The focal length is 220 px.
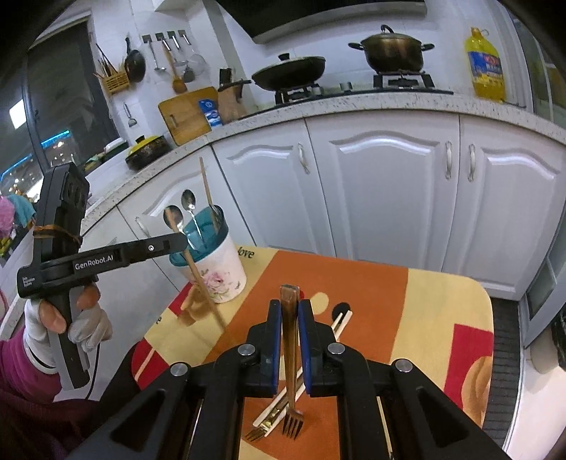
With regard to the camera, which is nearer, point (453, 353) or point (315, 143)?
point (453, 353)

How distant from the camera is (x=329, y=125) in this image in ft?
1.78

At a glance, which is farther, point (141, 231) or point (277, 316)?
point (141, 231)

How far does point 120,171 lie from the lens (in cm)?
90.7

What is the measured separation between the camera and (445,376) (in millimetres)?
178

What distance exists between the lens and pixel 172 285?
2.547ft

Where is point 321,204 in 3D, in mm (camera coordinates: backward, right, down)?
(-765, 133, -167)

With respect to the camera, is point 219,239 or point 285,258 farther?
point 285,258

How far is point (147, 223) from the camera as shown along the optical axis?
0.65m

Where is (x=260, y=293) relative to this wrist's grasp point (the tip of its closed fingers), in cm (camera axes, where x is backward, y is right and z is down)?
(-25.5, -4.4, 4.0)

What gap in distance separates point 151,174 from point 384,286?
75.1cm

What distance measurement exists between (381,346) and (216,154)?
0.90 m

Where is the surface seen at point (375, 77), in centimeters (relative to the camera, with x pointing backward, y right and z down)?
(-56.7, 34.0, -64.9)

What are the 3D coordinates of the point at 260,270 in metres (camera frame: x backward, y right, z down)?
(-0.430, -0.048, 0.039)

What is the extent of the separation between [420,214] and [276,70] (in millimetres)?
723

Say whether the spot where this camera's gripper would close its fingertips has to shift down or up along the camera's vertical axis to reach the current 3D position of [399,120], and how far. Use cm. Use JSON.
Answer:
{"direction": "up", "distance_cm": 37.0}

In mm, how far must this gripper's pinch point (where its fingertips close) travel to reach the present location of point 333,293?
223

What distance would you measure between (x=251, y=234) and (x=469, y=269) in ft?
3.34

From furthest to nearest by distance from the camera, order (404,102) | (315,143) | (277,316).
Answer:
(315,143)
(404,102)
(277,316)

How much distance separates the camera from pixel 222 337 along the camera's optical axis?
1.089 feet

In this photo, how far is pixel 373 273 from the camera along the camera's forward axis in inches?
13.41

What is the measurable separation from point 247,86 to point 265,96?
133mm

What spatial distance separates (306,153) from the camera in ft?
2.12

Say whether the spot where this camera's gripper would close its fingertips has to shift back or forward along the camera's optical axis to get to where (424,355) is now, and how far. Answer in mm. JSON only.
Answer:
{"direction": "forward", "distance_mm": 83}

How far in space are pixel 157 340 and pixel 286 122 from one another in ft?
2.23

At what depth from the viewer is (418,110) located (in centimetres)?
37.9

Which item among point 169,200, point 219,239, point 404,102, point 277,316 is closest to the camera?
point 277,316
